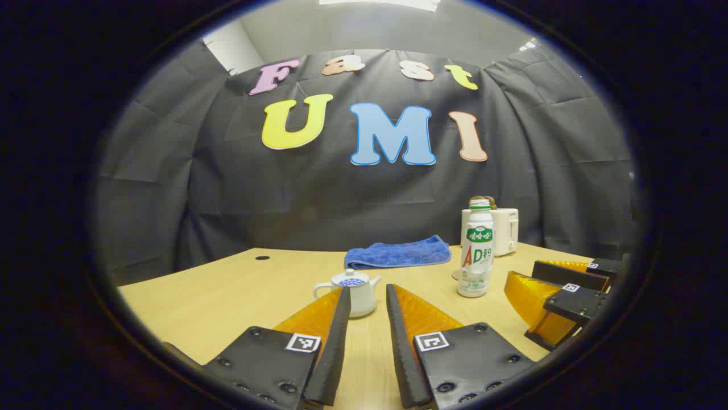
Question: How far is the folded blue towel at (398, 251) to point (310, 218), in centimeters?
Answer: About 37.0 cm

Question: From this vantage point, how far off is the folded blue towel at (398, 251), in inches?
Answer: About 22.7 in

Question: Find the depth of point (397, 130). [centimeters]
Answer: About 70.7 cm

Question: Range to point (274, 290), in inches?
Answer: About 13.5 in

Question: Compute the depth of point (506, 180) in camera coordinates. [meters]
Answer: About 0.716 m

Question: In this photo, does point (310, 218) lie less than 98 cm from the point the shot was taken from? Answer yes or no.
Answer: Yes

